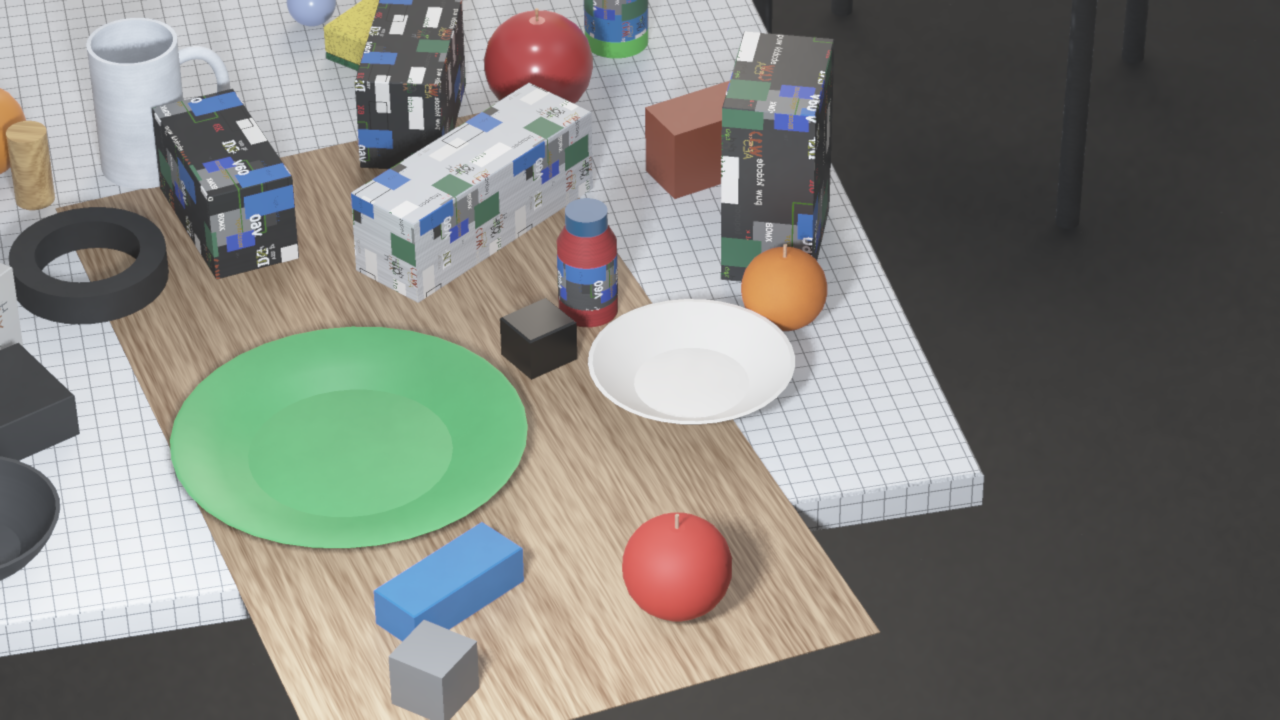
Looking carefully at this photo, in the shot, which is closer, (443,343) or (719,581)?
(719,581)

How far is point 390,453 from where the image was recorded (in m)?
2.385

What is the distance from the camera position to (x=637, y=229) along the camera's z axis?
260.2cm

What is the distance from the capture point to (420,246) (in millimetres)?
2504

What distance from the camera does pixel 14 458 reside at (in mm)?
2385

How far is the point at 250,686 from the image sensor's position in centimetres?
352.5

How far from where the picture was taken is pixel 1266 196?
419.7cm

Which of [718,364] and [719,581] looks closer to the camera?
[719,581]

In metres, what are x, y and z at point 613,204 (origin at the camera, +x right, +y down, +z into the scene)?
(-0.020, -0.116, 2.628)

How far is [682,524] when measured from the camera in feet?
7.310

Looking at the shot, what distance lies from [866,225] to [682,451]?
1794 millimetres

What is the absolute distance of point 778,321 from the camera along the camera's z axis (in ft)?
8.117

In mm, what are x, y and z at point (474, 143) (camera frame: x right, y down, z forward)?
(-121, -158, 2568)

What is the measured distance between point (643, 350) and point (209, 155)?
0.354m

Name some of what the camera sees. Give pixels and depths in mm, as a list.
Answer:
- box [472, 191]: 2526 mm
- plate [348, 437]: 2400 mm

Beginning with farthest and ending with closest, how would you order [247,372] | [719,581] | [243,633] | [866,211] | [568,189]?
1. [866,211]
2. [243,633]
3. [568,189]
4. [247,372]
5. [719,581]

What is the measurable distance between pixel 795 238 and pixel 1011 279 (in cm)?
158.3

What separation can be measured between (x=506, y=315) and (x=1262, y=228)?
6.171 ft
